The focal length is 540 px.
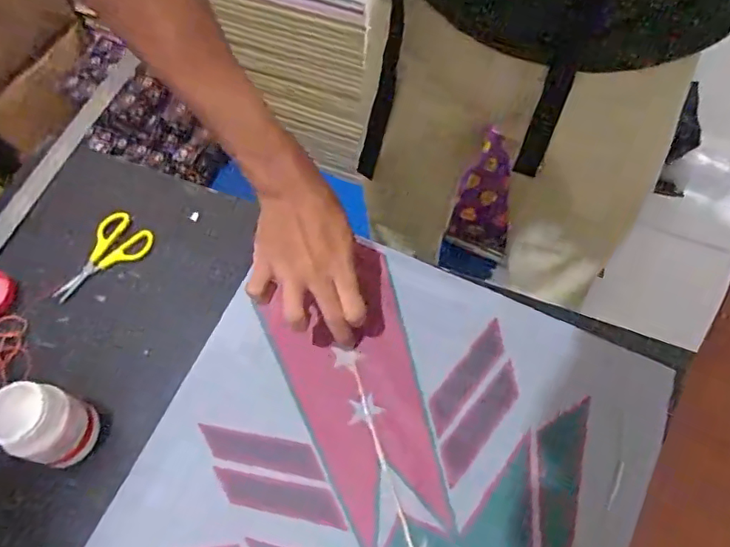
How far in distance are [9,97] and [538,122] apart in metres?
1.292

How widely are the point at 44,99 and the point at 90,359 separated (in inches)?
44.43

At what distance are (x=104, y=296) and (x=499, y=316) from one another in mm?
403

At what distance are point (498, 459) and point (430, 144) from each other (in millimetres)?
346

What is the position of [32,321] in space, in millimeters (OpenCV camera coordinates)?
(-341, 50, 552)

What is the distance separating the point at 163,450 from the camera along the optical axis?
47.9 cm

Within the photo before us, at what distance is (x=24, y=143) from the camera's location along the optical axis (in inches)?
51.75

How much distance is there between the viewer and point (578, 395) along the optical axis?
1.566 ft

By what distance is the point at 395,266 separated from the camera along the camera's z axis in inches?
21.47

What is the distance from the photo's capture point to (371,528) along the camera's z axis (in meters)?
0.445

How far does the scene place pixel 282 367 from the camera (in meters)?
0.525

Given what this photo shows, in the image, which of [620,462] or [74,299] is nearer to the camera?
[620,462]

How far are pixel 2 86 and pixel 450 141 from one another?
1.180 meters

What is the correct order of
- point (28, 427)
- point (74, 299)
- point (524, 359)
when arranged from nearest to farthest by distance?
1. point (28, 427)
2. point (524, 359)
3. point (74, 299)

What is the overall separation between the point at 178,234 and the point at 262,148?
19.9cm

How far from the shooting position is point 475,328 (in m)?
0.521

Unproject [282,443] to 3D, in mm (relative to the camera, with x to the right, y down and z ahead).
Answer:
(-75, 156, 493)

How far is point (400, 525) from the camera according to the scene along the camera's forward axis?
443mm

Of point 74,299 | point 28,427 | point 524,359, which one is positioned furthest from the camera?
point 74,299

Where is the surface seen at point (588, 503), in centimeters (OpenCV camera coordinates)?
(18.4, 18.9, 44.5)

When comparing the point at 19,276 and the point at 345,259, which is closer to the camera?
the point at 345,259

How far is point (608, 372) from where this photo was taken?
47.9 cm
